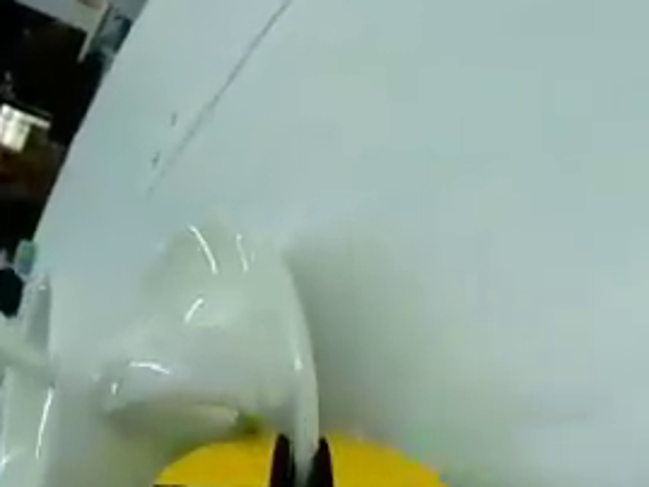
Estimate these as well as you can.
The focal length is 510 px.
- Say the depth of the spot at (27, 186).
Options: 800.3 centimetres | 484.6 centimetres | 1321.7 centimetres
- 484.6 centimetres
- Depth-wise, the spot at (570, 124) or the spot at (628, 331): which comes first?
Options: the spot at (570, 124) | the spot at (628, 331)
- the spot at (628, 331)
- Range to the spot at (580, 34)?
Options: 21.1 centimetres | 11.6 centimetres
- 11.6 centimetres
